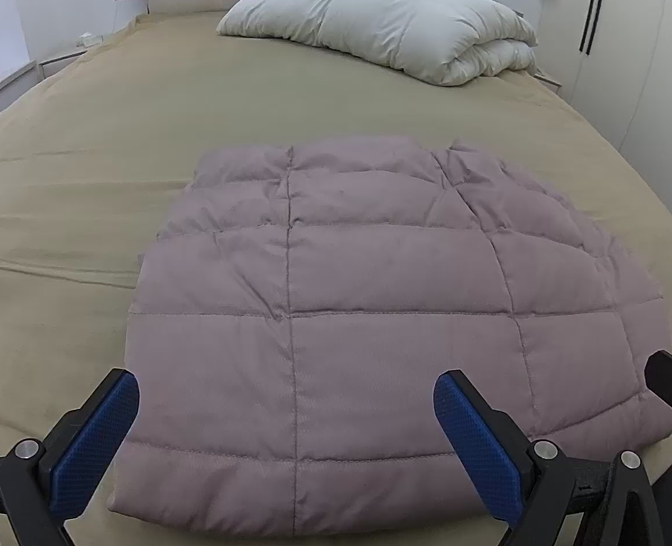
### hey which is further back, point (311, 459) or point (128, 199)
point (128, 199)

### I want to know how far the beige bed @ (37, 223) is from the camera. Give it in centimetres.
about 30.0 cm

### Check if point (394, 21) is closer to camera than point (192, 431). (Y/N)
N

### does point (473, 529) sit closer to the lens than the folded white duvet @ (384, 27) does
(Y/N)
Y

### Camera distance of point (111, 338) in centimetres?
about 22.8 cm

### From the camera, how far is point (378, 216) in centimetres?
about 22.6 cm

